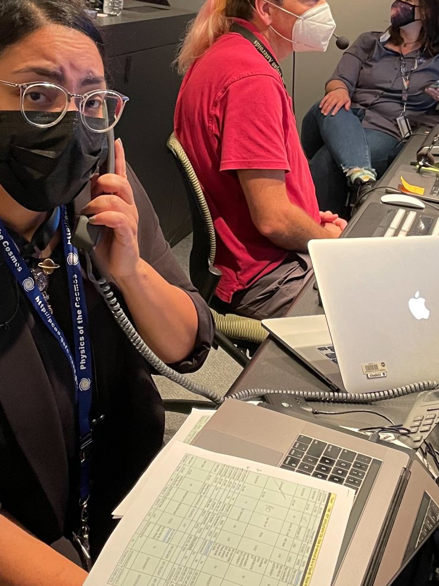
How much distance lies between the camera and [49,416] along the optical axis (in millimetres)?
1138

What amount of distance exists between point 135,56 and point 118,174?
244cm

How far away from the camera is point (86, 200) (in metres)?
1.25

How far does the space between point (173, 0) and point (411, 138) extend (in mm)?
2165

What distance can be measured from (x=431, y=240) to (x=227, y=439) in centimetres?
54

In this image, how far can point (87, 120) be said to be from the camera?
1135 millimetres

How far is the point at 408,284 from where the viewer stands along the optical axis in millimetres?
1431

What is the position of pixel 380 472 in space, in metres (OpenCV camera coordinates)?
(0.20, 0.23, 1.14)

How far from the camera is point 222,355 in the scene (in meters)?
3.35

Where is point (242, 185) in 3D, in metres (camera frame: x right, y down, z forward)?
(0.05, -0.26, 2.12)

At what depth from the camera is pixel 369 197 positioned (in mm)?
2620

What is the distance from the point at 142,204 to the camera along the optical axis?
4.56ft

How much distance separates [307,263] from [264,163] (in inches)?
11.6

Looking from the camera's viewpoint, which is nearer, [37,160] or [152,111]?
[37,160]

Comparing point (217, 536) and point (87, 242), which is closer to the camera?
point (217, 536)

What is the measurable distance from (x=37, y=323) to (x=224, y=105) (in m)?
1.13

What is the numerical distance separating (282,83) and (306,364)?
0.95m

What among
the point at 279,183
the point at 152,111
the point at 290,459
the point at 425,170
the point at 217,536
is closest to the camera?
the point at 217,536

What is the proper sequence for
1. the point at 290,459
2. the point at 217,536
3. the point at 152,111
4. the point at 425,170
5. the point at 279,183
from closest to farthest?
the point at 217,536
the point at 290,459
the point at 279,183
the point at 425,170
the point at 152,111

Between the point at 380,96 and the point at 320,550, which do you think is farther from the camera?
the point at 380,96

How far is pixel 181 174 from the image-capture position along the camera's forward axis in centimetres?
214

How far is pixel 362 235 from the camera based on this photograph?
223 cm

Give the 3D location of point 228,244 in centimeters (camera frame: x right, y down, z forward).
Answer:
(2, -12, 219)
